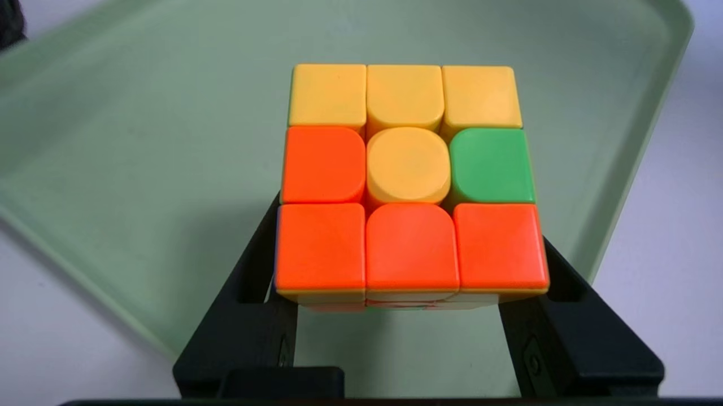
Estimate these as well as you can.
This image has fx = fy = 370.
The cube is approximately 20 mm in width.
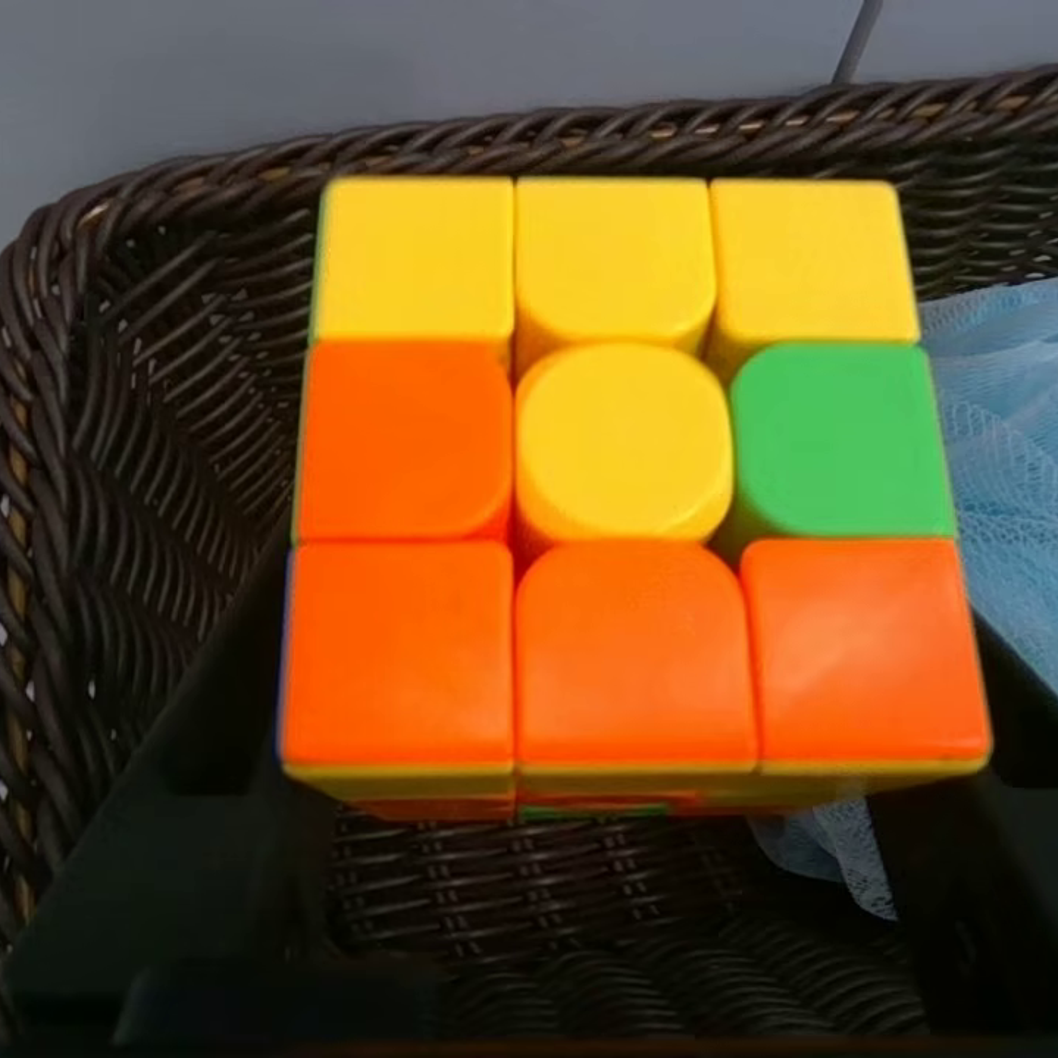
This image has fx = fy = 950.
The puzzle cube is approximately 19 mm in width.
